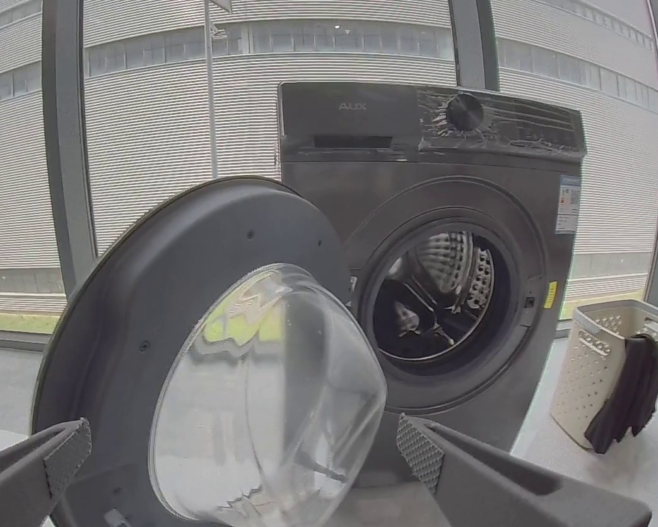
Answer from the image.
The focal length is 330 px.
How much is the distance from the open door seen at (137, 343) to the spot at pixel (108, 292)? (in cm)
3.9 centimeters
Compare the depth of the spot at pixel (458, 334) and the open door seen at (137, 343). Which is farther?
the spot at pixel (458, 334)
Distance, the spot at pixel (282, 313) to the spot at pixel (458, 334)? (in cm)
56.6 centimeters
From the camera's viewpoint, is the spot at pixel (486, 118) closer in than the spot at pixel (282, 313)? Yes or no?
no
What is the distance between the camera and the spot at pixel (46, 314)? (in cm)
104.9 centimeters
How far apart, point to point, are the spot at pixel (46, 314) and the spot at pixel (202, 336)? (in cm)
136.9 centimeters
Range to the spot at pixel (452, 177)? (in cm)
52.9 centimeters
